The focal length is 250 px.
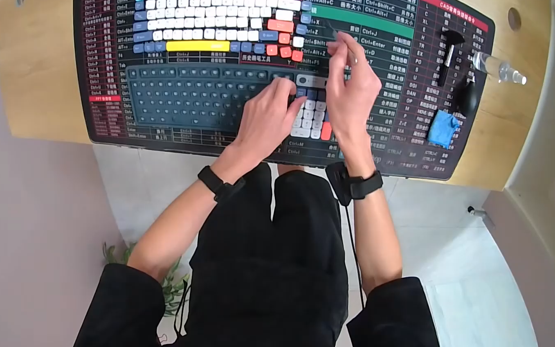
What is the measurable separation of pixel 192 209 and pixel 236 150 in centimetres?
11.2

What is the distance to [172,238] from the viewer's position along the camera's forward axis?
1.098ft

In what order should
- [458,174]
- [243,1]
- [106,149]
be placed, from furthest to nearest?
1. [106,149]
2. [458,174]
3. [243,1]

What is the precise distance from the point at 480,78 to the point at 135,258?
721mm

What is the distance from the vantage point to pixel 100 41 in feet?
1.17

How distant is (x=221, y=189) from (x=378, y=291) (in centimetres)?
28.9

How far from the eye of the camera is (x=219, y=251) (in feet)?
1.66

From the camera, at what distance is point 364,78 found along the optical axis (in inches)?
11.11

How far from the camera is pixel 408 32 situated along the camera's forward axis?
0.35 metres

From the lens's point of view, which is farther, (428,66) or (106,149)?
(106,149)

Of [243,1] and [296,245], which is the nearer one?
[243,1]

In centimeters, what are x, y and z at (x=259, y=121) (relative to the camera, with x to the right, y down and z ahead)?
(-2.6, -7.7, 36.5)

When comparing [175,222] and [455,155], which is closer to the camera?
[175,222]

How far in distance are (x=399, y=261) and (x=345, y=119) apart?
0.776 ft

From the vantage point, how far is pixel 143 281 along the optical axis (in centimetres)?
25.6

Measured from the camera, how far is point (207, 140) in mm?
487

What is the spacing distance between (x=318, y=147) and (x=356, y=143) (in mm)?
155

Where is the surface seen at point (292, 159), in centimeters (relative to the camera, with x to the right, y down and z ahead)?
(3.2, -2.9, 51.1)

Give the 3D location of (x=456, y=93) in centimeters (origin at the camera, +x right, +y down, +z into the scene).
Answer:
(37.3, -16.0, 40.0)

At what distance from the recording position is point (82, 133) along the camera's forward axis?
474mm

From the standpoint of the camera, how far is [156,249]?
12.75 inches

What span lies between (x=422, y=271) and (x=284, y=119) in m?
2.16

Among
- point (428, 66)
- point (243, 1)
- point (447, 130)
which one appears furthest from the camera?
point (447, 130)
